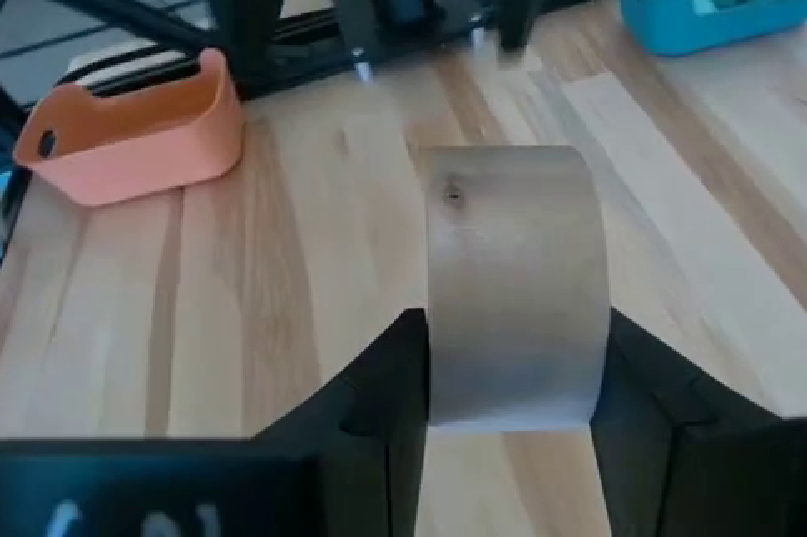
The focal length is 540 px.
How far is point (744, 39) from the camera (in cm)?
43.0
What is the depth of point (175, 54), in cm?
50.1
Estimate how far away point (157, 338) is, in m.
0.34
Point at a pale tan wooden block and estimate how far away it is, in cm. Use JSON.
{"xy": [509, 278], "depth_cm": 9.1}
